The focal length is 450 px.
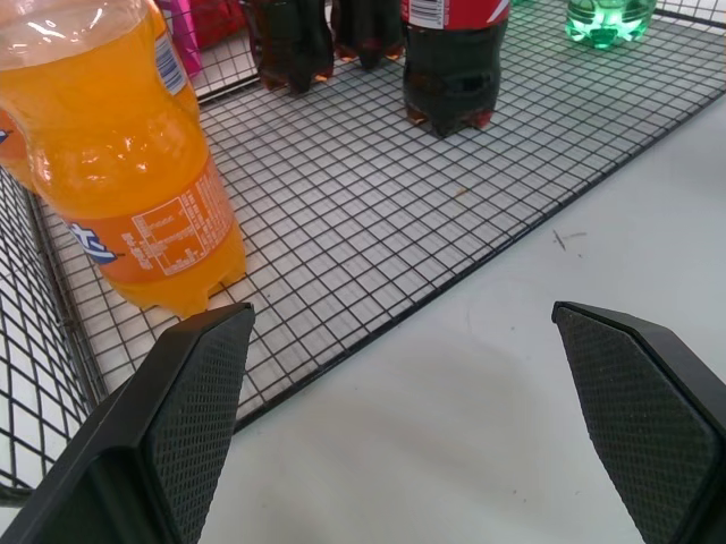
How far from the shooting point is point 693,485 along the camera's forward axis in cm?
6.2

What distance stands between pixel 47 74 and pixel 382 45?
0.26 m

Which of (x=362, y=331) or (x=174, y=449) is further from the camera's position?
(x=362, y=331)

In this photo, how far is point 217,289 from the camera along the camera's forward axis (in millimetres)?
218

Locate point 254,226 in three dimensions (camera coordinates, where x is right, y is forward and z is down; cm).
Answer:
(-6.0, 25.1, -2.6)

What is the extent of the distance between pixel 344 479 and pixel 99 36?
0.535 feet

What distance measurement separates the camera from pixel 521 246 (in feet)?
0.72

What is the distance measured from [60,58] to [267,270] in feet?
0.41

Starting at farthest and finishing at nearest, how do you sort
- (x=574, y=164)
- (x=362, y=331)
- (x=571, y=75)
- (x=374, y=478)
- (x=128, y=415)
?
1. (x=571, y=75)
2. (x=574, y=164)
3. (x=362, y=331)
4. (x=374, y=478)
5. (x=128, y=415)

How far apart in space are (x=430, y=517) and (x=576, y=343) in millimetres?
83

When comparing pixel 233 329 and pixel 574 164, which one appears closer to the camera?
pixel 233 329

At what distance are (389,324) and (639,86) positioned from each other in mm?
258

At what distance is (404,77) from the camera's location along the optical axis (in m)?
0.28

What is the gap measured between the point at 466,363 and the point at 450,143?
0.514 feet

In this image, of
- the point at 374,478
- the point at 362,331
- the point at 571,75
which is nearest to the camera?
the point at 374,478

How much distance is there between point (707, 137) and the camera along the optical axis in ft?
0.85

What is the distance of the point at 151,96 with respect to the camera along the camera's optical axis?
153 mm

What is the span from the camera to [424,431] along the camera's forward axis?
16.4 cm

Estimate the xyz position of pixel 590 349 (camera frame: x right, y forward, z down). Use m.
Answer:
(0.047, 0.091, 0.016)

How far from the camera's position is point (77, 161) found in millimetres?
149

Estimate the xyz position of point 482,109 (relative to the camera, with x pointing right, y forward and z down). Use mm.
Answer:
(74, 275, -101)

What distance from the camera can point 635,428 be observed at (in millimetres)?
74

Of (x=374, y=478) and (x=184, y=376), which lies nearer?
(x=184, y=376)
